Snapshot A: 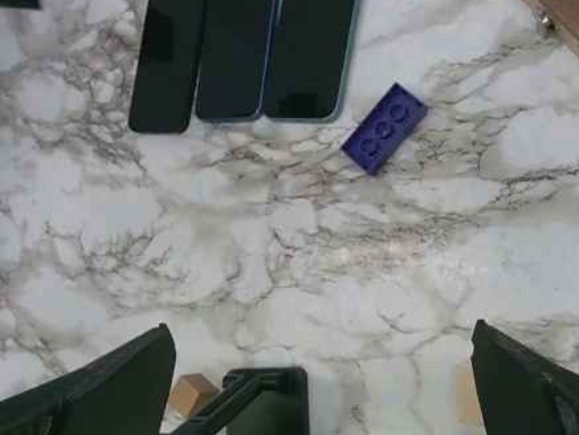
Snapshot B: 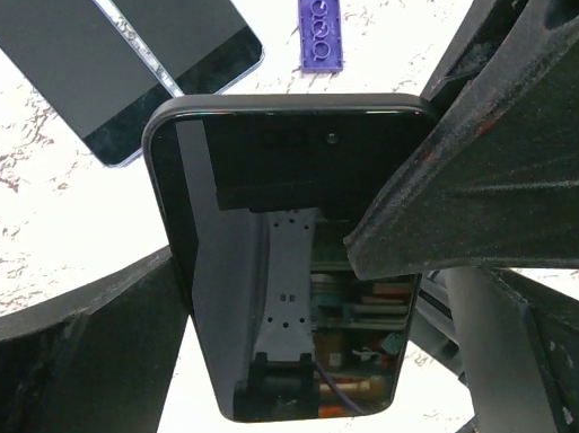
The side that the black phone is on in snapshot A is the left.
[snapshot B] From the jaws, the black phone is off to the left as seen in the photo.
